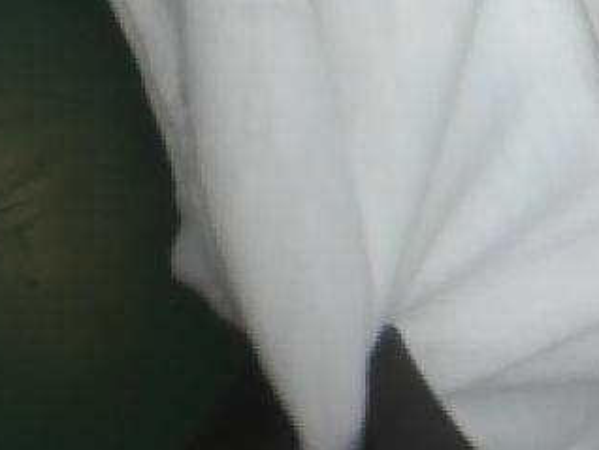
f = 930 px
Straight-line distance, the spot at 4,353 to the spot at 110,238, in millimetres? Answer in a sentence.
As the crow flies, the spot at 4,353 to the spot at 110,238 is 40 mm.
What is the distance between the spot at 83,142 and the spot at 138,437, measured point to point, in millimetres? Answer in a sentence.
The distance of the spot at 83,142 from the spot at 138,437 is about 74 mm.
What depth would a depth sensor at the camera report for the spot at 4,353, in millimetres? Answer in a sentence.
The spot at 4,353 is at a depth of 229 mm.
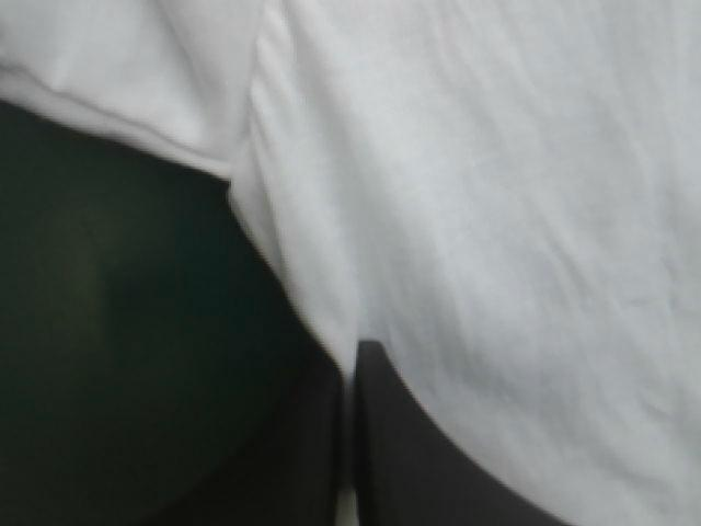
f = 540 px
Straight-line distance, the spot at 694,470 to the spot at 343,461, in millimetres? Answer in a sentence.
As the crow flies, the spot at 694,470 to the spot at 343,461 is 78 mm.
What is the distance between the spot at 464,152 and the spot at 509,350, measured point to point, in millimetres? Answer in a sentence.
The distance of the spot at 464,152 from the spot at 509,350 is about 41 mm.
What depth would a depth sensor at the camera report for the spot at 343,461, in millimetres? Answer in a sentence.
The spot at 343,461 is at a depth of 109 mm.
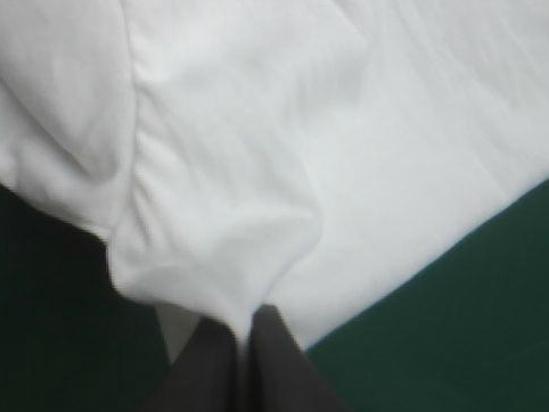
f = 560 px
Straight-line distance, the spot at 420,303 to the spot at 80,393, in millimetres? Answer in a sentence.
As the crow flies, the spot at 420,303 to the spot at 80,393 is 123 mm.
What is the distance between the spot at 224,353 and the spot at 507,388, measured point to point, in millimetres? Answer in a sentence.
The distance of the spot at 224,353 from the spot at 507,388 is about 180 mm.
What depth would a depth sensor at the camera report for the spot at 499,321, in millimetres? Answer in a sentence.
The spot at 499,321 is at a depth of 227 mm.
